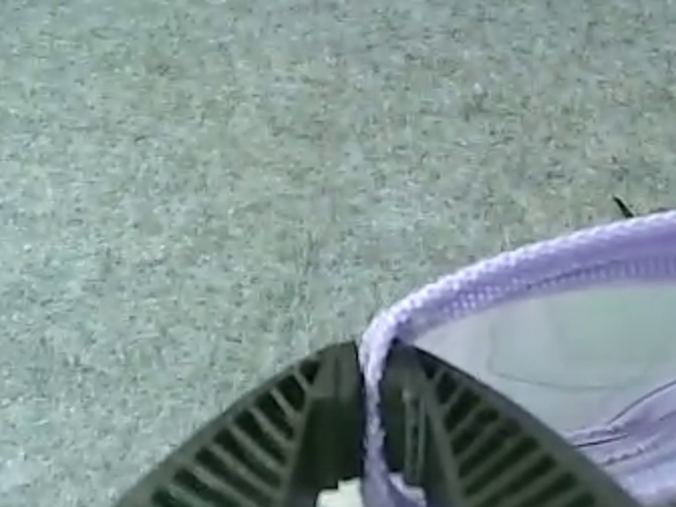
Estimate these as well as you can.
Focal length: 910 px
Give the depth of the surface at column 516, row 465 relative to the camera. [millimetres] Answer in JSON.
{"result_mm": 103}

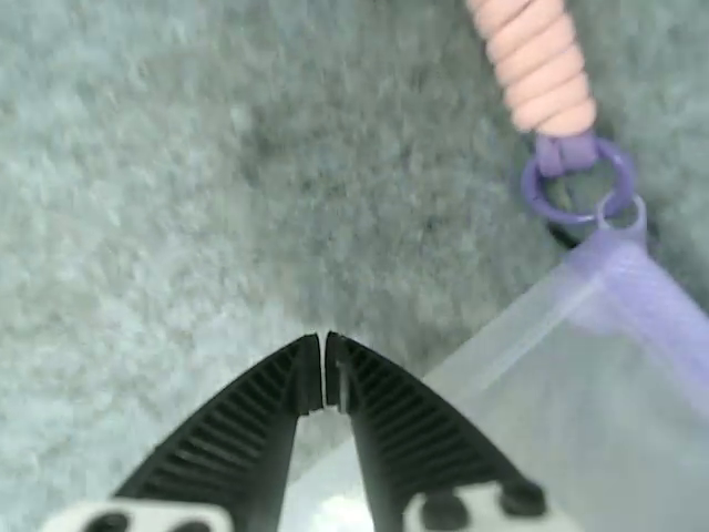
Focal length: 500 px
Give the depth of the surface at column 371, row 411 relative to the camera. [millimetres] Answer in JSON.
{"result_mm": 99}

